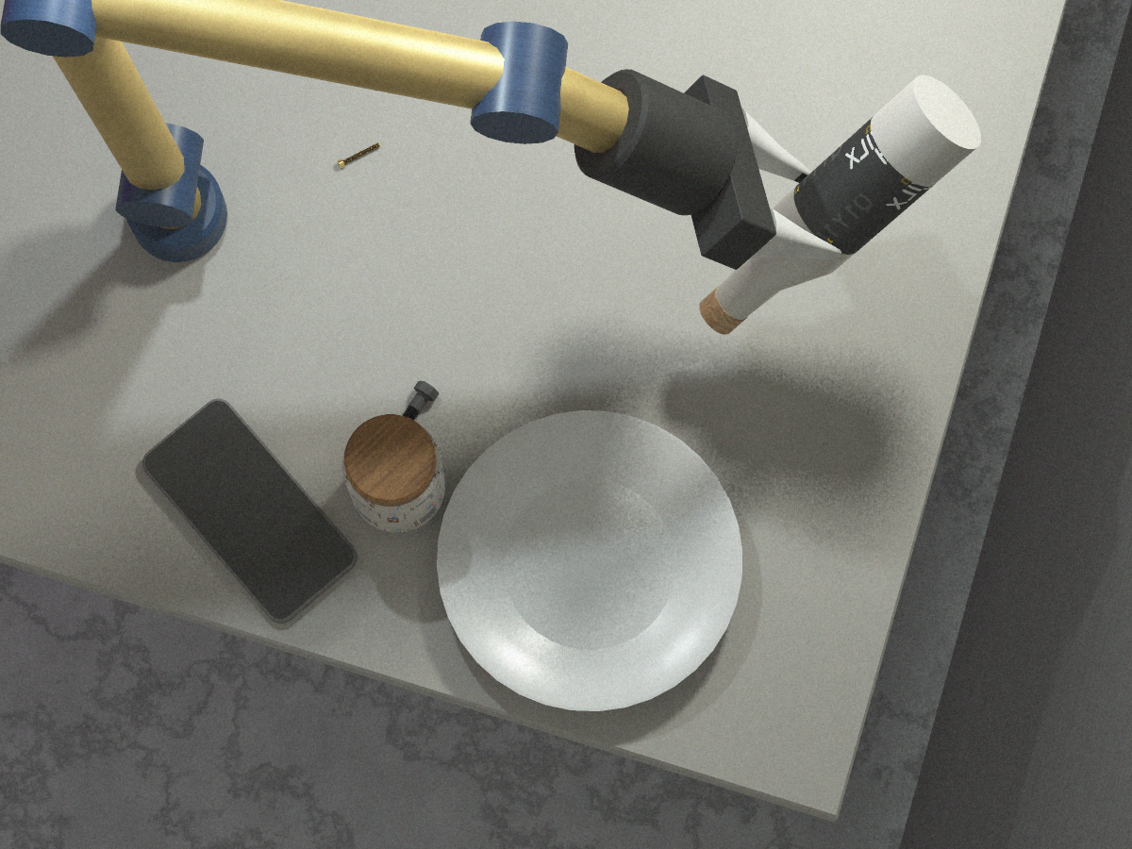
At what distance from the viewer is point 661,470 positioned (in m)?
1.74

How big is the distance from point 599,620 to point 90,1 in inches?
22.83

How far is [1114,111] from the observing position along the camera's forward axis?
2591 mm

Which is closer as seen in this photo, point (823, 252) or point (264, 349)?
point (823, 252)

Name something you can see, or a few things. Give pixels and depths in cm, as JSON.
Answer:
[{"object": "jar", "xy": [393, 473], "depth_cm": 165.2}, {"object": "phone", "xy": [250, 510], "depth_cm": 173.4}]

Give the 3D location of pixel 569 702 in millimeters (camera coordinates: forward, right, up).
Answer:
(1687, 2, -191)

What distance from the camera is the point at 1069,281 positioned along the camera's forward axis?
2536 millimetres

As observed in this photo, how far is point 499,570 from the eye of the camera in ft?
5.67

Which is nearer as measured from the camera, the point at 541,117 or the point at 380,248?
the point at 541,117

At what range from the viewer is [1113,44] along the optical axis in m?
2.74

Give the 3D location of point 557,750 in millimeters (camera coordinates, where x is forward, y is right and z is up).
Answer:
(2547, -9, -338)

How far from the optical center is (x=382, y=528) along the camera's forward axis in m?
1.73

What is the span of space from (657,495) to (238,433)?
0.30m

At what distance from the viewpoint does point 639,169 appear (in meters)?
1.52

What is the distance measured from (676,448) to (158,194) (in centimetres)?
40.0

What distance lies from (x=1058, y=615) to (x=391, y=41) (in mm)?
780

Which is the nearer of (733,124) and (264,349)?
(733,124)

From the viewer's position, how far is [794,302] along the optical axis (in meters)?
1.78
